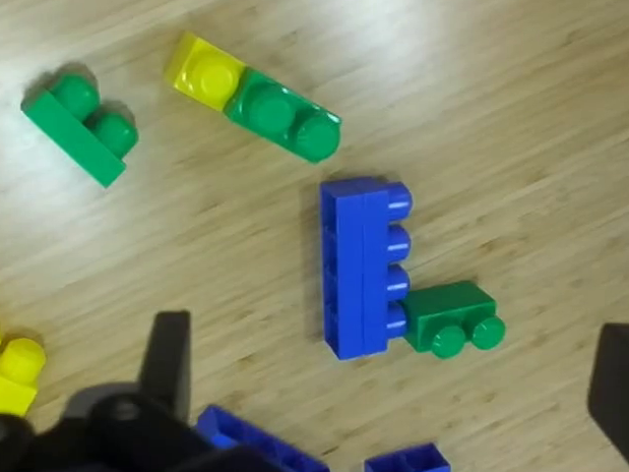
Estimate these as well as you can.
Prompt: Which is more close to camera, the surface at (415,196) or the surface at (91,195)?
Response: Going with the surface at (91,195).

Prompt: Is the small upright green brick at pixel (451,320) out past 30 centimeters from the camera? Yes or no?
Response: Yes.

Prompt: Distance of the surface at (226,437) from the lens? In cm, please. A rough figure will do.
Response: 54 centimeters.

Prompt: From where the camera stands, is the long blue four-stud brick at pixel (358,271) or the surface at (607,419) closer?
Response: That's the surface at (607,419).

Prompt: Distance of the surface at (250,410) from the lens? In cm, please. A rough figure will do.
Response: Estimated at 58 centimeters.

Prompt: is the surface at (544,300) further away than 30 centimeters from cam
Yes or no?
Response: Yes.

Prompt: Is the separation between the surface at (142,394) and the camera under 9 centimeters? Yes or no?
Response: No.

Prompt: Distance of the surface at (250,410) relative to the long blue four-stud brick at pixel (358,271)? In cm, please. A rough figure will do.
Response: Estimated: 15 centimeters.

